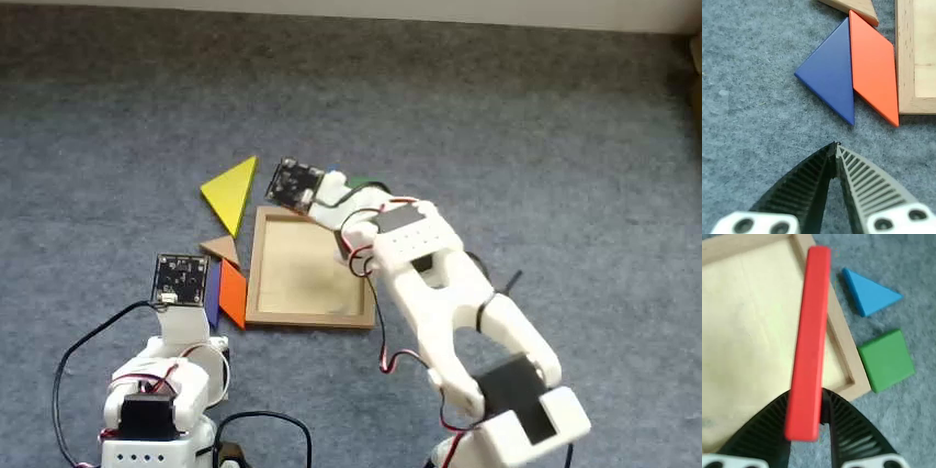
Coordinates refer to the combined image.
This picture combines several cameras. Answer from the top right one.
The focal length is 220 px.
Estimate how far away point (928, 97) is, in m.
0.13
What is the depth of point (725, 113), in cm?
13.6
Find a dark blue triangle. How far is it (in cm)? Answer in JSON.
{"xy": [831, 78], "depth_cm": 12.7}
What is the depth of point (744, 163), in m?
0.13
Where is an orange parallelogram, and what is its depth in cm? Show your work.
Location: (873, 73)
Opposite edges: (851, 70), (894, 67)
Span in the image = sqrt((894 - 851)^2 + (70 - 67)^2) = 43 px
True span: about 2.5 cm
Distance = focal length * true span / span in the image = 220 * 2.5 / 43 = 12.8 cm
